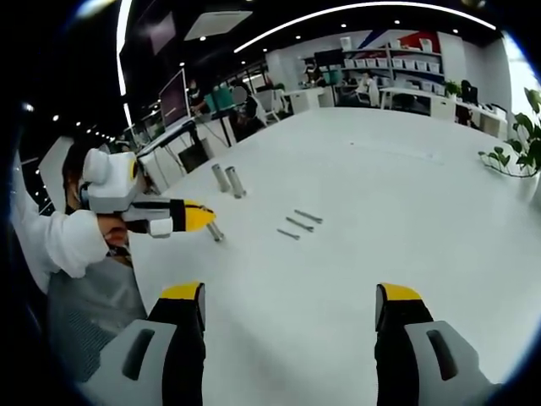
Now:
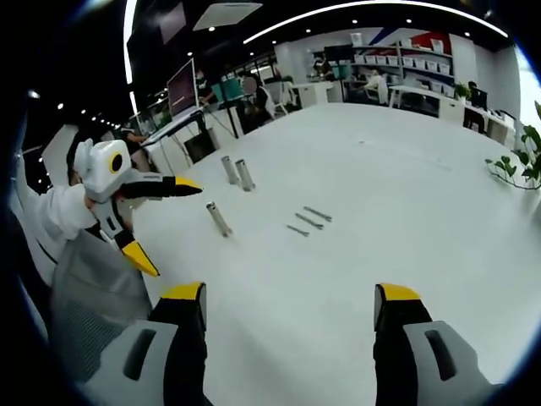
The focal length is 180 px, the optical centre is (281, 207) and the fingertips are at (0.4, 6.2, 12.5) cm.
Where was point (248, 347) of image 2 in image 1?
[246, 350]
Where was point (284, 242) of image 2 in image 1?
[277, 246]
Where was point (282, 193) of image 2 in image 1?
[273, 198]
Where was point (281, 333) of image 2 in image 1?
[277, 337]
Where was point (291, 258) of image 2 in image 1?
[283, 262]
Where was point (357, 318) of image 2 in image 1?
[355, 319]
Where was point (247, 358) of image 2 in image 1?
[247, 359]
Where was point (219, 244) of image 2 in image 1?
[212, 250]
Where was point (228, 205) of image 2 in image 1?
[221, 213]
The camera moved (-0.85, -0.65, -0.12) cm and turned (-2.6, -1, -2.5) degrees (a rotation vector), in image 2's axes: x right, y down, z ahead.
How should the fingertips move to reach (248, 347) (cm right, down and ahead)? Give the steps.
Match in image 1: (246, 350)
Lens distortion: too large to triangulate
Depth ~ 14.4 cm
Right of the camera ~ -3.5 cm
Down from the camera ~ 14.7 cm
Offset = (right, down, depth) - fingertips = (-3.5, 14.7, 14.4) - (0.4, 6.2, 12.5) = (-3.9, 8.5, 1.9) cm
Between the fingers? no
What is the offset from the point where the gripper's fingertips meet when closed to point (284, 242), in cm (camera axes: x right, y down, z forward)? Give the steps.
Match in image 1: (277, 246)
Lens distortion: small
Corrected for the turn = (277, 246) rotated by (2.6, 1, 2.5) degrees = (279, 237)
Shift in x = 279 - 284 = -5 px, too small to triangulate
Depth ~ 24.5 cm
Right of the camera = (x - centre x) * depth / focal length = (284 - 281) * 24.5 / 180 = 0.4 cm
Down from the camera = (y - centre y) * depth / focal length = (242 - 207) * 24.5 / 180 = 4.8 cm
Offset = (right, down, depth) - fingertips = (0.4, 4.8, 24.5) - (0.4, 6.2, 12.5) = (0.0, -1.4, 12.0) cm
Between the fingers? no
